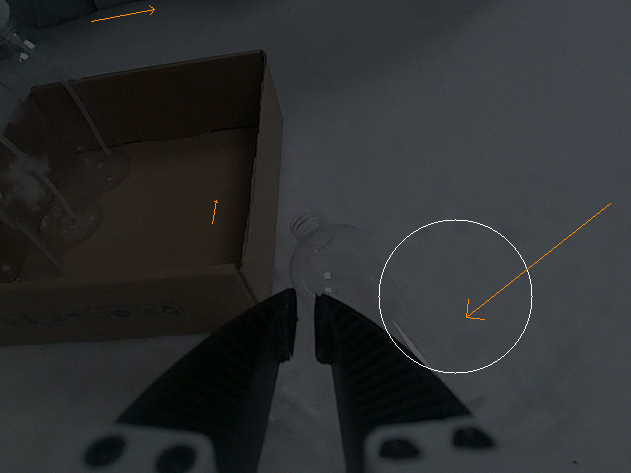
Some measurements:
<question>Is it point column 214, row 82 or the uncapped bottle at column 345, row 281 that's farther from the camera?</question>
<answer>Point column 214, row 82 sits farther back.</answer>
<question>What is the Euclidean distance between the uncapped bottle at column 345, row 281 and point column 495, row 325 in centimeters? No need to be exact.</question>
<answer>Approximately 7 cm.</answer>
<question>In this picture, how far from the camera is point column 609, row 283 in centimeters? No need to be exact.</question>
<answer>It's roughly 21 cm from the lens.</answer>
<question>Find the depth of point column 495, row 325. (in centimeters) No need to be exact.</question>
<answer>The camera is 21 cm from point column 495, row 325.</answer>
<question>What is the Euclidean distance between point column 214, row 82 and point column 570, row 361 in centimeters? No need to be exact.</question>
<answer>Looks like 24 cm.</answer>
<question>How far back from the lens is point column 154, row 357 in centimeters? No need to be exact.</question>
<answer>The camera is 22 cm from point column 154, row 357.</answer>
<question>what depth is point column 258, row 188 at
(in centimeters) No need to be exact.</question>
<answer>Maybe 22 cm.</answer>
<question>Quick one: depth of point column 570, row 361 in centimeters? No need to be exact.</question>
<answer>Around 20 cm.</answer>
